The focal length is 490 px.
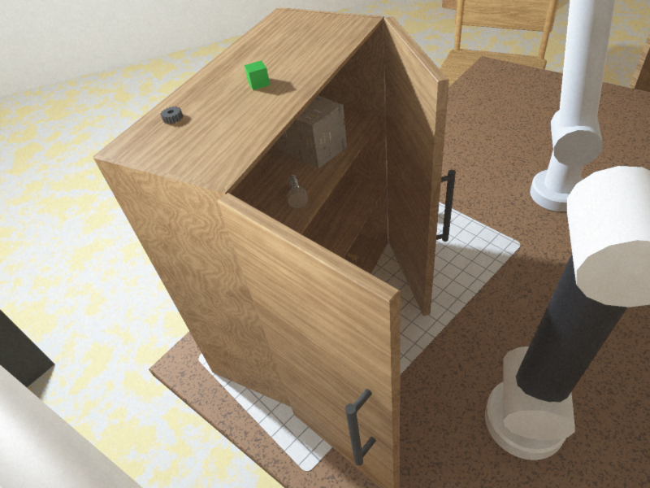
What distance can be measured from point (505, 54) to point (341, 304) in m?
2.208

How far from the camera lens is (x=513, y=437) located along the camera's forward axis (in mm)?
723

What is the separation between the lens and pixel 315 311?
476mm

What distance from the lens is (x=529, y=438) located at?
71.9cm

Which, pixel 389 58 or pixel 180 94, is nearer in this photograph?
pixel 180 94

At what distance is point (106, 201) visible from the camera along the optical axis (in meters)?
2.579

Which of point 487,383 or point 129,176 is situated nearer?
point 129,176

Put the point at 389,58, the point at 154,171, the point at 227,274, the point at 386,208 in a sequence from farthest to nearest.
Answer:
the point at 386,208
the point at 389,58
the point at 227,274
the point at 154,171

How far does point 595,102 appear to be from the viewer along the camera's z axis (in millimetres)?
911

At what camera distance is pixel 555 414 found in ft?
2.082

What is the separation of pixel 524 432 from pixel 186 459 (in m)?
1.242

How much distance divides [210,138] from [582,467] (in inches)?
27.40

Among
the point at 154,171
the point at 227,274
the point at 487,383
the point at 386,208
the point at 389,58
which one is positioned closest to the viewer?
the point at 154,171

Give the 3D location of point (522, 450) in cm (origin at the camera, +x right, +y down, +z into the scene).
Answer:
(28.9, 30.2, 71.3)

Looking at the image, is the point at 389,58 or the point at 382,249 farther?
the point at 382,249

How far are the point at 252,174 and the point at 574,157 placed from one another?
0.655m

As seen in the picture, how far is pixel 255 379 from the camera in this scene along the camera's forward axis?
0.812 metres

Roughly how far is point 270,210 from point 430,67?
0.926ft

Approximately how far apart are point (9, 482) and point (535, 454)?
27.22 inches

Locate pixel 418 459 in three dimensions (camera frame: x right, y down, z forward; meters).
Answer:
(0.144, 0.331, 0.749)

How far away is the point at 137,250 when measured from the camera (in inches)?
90.24

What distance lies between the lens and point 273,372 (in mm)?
752

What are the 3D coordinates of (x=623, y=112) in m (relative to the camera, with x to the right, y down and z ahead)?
(0.793, -0.349, 1.297)
